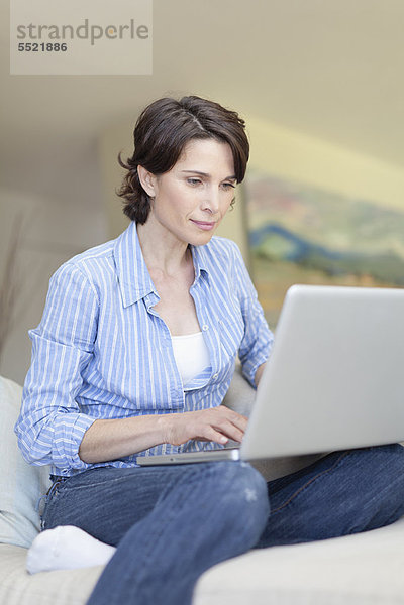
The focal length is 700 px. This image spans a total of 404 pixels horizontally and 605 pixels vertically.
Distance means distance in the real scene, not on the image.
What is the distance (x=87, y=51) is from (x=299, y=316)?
3295mm

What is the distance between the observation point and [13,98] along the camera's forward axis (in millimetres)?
4441

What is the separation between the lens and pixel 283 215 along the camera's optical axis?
489cm

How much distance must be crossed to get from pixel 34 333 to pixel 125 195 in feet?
1.51

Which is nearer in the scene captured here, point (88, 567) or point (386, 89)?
point (88, 567)

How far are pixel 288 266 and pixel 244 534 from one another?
13.2ft

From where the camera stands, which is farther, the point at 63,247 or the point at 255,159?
the point at 63,247

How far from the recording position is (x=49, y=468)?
1651mm

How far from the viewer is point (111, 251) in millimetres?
1555

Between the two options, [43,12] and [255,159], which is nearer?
[43,12]

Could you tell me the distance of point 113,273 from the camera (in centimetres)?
150

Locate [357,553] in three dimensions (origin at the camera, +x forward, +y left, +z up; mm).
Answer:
(973, -216, -350)

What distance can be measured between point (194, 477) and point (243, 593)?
0.66ft

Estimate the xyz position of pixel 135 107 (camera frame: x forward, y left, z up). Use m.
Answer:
(4.62, 0.44, 1.30)

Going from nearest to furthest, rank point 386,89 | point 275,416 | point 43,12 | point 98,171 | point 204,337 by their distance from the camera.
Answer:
point 275,416
point 204,337
point 43,12
point 386,89
point 98,171

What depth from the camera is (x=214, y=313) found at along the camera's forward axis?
1.61 meters

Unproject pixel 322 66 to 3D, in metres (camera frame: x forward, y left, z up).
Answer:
(4.16, -0.72, 1.41)

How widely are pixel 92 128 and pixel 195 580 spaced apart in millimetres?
4462

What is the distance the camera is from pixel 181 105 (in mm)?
1573

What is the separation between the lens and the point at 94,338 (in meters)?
1.44

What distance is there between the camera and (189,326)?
1.57 meters

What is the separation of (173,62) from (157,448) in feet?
10.2

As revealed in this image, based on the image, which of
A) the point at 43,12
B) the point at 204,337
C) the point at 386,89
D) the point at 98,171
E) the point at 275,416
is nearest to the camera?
the point at 275,416
